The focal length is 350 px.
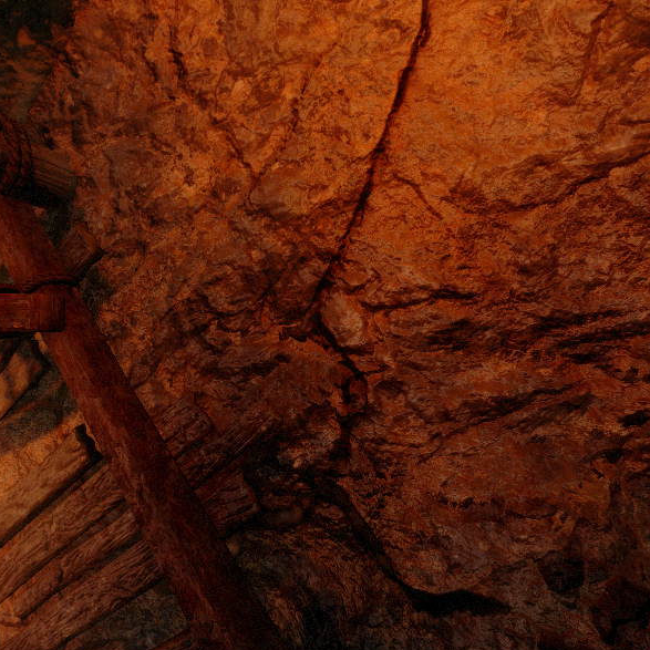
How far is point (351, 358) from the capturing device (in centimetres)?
186

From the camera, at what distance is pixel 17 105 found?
2490mm

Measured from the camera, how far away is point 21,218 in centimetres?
202

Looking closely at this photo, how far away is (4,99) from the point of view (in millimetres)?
2417

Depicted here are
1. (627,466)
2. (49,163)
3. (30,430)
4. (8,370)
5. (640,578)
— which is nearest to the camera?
(640,578)

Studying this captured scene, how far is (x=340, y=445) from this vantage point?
1901mm

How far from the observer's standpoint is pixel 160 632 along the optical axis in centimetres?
247

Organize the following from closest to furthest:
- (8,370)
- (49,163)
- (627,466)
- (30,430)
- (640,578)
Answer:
(640,578) < (627,466) < (49,163) < (8,370) < (30,430)

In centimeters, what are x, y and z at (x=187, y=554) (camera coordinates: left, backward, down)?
(63, -159, 105)

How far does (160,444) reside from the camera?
1.80 m

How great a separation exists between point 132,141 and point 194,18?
2.74 feet

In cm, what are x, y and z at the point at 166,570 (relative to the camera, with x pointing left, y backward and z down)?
(72, -158, 112)

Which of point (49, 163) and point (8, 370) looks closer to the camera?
point (49, 163)

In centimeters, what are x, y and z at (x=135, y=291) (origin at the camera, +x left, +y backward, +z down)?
(126, -233, -22)

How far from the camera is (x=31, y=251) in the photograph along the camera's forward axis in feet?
6.31

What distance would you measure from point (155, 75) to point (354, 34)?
4.37ft

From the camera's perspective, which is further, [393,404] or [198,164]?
[198,164]

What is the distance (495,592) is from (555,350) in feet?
3.66

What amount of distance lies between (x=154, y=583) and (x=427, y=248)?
2360 millimetres

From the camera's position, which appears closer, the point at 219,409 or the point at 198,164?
the point at 219,409

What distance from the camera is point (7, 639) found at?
246 cm

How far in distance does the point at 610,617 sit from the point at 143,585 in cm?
226

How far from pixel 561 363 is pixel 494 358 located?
30 centimetres
